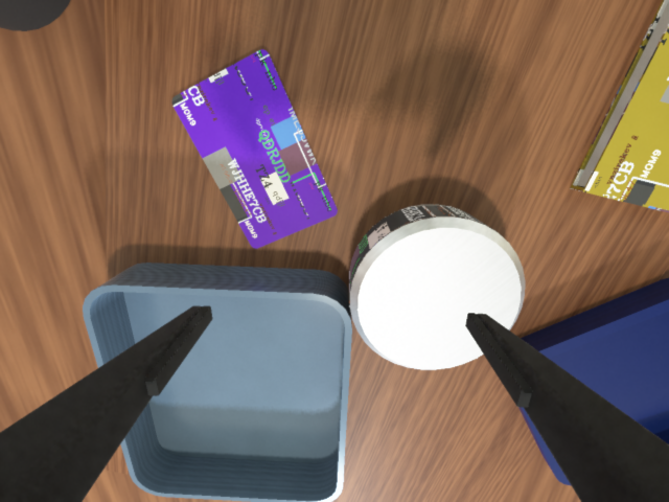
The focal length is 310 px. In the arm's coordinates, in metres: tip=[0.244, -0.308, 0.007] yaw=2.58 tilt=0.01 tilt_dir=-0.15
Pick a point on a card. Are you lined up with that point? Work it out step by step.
Card: at (256, 150)
Where the gripper would land: (341, 228)
Error right in the picture ~ -0.045 m
Error up in the picture ~ 0.041 m
Picture right, in the arm's axes = (cos(yaw), sin(yaw)) = (cos(2.58), sin(2.58)) = (-0.846, 0.533)
Picture up, in the arm's axes = (-sin(yaw), cos(yaw)) = (-0.533, -0.846)
Move = error right * picture right + error up * picture up = -0.045 * (-0.846, 0.533) + 0.041 * (-0.533, -0.846) = (0.016, -0.059) m
Goal = tip + move = (0.244, -0.308) + (0.016, -0.059) = (0.260, -0.367) m
Distance to move = sqrt(0.016**2 + (-0.059)**2) = 0.061 m
Lined up (within 0.02 m)? 0.061 >= 0.02, so no
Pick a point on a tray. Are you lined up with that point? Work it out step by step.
Tray: at (236, 380)
Where the gripper would land: (341, 228)
Error right in the picture ~ -0.069 m
Error up in the picture ~ -0.107 m
Picture right, in the arm's axes = (cos(yaw), sin(yaw)) = (cos(2.58), sin(2.58)) = (-0.846, 0.533)
Picture up, in the arm's axes = (-sin(yaw), cos(yaw)) = (-0.533, -0.846)
Move = error right * picture right + error up * picture up = -0.069 * (-0.846, 0.533) + (-0.107) * (-0.533, -0.846) = (0.115, 0.054) m
Goal = tip + move = (0.244, -0.308) + (0.115, 0.054) = (0.359, -0.254) m
Distance to move = sqrt(0.115**2 + 0.054**2) = 0.127 m
Lined up (within 0.02 m)? 0.127 >= 0.02, so no
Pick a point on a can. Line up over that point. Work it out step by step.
Can: at (432, 284)
Where the gripper would land: (341, 228)
Error right in the picture ~ 0.043 m
Error up in the picture ~ -0.016 m
Picture right, in the arm's axes = (cos(yaw), sin(yaw)) = (cos(2.58), sin(2.58)) = (-0.846, 0.533)
Picture up, in the arm's axes = (-sin(yaw), cos(yaw)) = (-0.533, -0.846)
Move = error right * picture right + error up * picture up = 0.043 * (-0.846, 0.533) + (-0.016) * (-0.533, -0.846) = (-0.028, 0.036) m
Goal = tip + move = (0.244, -0.308) + (-0.028, 0.036) = (0.216, -0.272) m
Distance to move = sqrt((-0.028)**2 + 0.036**2) = 0.046 m
Lined up to begin with (within 0.02 m)? 0.046 >= 0.02, so no
